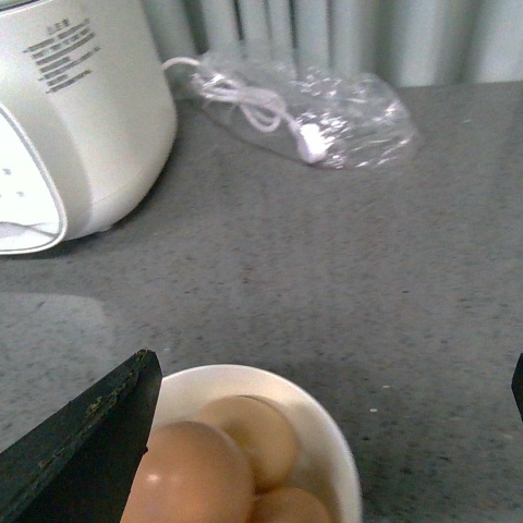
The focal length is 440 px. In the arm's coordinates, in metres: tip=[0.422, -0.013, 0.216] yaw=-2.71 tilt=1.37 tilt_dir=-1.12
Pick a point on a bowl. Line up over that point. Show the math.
Bowl: pixel (327, 446)
Going straight down, the gripper lands at: (339, 510)
Offset right in the image ≈ -0.003 m
Offset up in the image ≈ 0.025 m
Image right, in the arm's axes = (cos(yaw), sin(yaw)) = (cos(-2.71), sin(-2.71)) = (-0.908, -0.418)
Image up, in the arm's axes = (-sin(yaw), cos(yaw)) = (0.418, -0.908)
Move = offset right × image right + offset up × image up = -0.003 × (-0.908, -0.418) + 0.025 × (0.418, -0.908) = (0.013, -0.021) m
New position = tip + move = (0.422, -0.013) + (0.013, -0.021) = (0.435, -0.034) m
Length of the move = √(0.013² + (-0.021)²) = 0.025 m
Lined up before the move (within 0.02 m)? 0.025 ≥ 0.02, so no
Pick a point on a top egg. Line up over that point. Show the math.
Top egg: pixel (191, 479)
Going straight down, the gripper lands at: (339, 510)
Offset right in the image ≈ -0.046 m
Offset up in the image ≈ -0.003 m
Image right, in the arm's axes = (cos(yaw), sin(yaw)) = (cos(-2.71), sin(-2.71)) = (-0.908, -0.418)
Image up, in the arm's axes = (-sin(yaw), cos(yaw)) = (0.418, -0.908)
Move = offset right × image right + offset up × image up = -0.046 × (-0.908, -0.418) + (-0.003) × (0.418, -0.908) = (0.041, 0.022) m
New position = tip + move = (0.422, -0.013) + (0.041, 0.022) = (0.463, 0.009) m
Length of the move = √(0.041² + 0.022²) = 0.047 m
Lined up before the move (within 0.02 m)? 0.047 ≥ 0.02, so no
